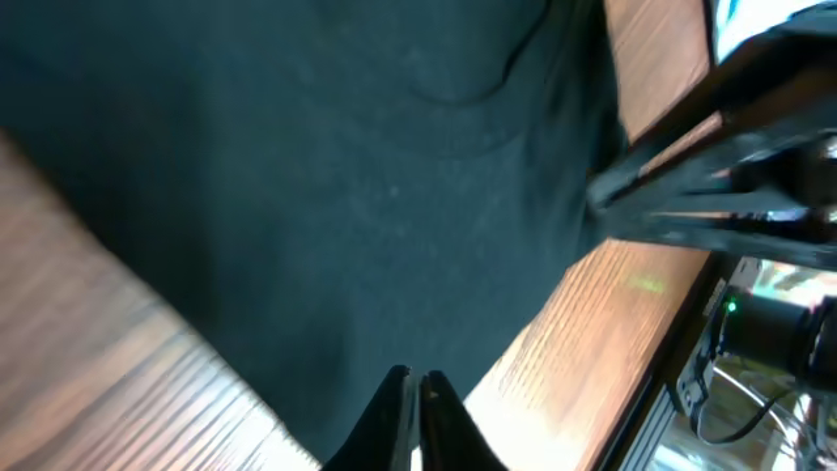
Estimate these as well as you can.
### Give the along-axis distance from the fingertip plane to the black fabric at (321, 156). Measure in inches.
3.6

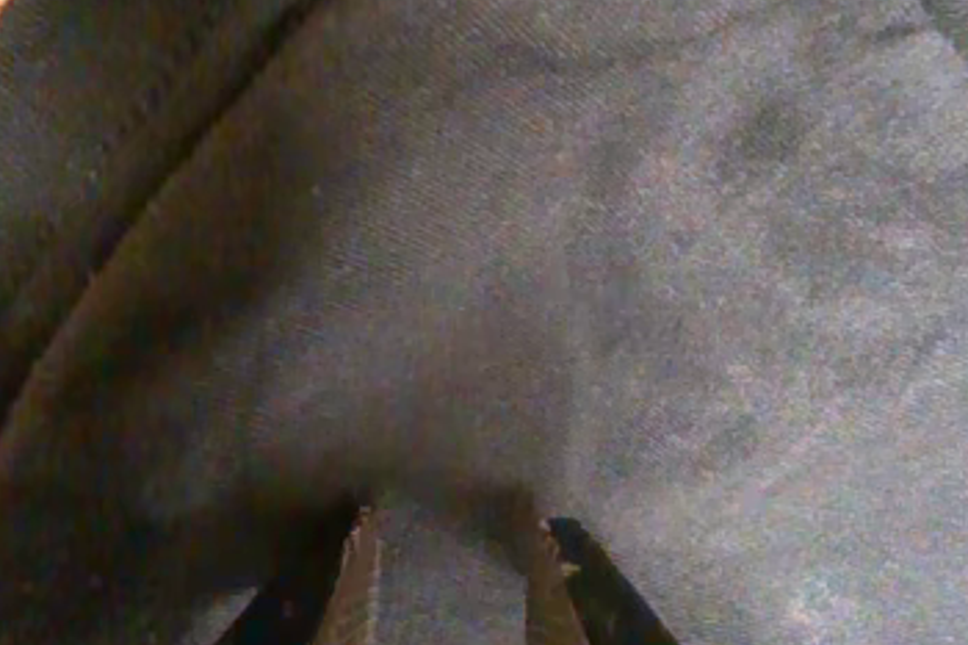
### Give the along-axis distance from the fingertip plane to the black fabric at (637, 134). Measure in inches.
1.3

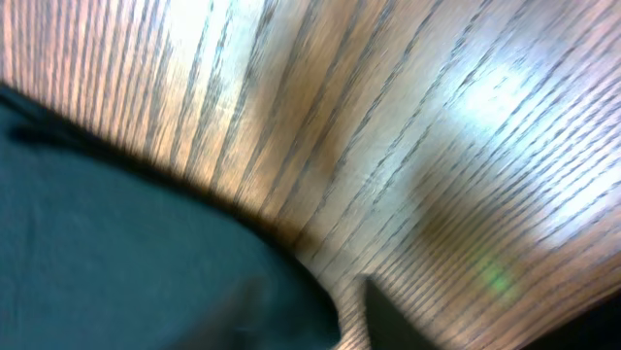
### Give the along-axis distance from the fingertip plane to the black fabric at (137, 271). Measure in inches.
1.8

